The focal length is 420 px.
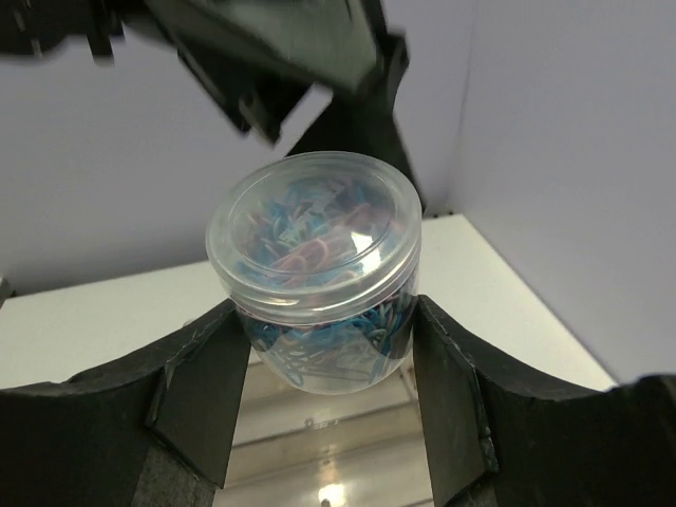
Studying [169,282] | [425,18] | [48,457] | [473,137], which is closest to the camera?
[48,457]

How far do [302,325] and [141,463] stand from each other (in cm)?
4.4

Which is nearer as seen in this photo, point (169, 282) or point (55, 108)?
point (55, 108)

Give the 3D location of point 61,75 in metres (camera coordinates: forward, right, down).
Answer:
(0.469, -0.326, -0.201)

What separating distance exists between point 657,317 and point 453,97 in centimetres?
40.4

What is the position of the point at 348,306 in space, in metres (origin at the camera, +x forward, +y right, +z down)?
(0.099, 0.000, 0.013)

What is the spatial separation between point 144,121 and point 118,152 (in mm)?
55

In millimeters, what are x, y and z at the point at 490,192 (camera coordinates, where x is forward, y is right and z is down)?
(609, 212, -86)

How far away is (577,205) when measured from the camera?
1.481 feet

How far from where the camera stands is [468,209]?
680 mm

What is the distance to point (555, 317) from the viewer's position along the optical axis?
1.675ft

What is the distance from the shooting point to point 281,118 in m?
0.210

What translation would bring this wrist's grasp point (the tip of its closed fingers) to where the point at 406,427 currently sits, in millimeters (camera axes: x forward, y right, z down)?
(256, 64, 154)

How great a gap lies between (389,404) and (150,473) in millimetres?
383

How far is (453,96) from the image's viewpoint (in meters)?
0.626

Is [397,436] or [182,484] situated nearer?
[182,484]

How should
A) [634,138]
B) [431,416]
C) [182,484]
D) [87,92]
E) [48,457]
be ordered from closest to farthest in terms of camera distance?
[48,457]
[182,484]
[431,416]
[634,138]
[87,92]

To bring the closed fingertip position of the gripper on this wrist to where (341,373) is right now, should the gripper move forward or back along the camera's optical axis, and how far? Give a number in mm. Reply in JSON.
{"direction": "back", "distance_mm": 31}

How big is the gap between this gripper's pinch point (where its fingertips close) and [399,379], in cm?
32.9

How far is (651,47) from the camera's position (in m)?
0.339

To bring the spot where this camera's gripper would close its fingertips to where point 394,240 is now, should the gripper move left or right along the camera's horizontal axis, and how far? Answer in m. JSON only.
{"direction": "right", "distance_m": 0.017}

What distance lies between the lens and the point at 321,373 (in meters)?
0.117

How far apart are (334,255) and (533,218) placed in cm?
48.7

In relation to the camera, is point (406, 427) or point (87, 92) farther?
point (87, 92)

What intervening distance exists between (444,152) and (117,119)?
1.560 ft

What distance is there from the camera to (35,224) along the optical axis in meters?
0.561

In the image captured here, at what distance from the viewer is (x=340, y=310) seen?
3.89 inches
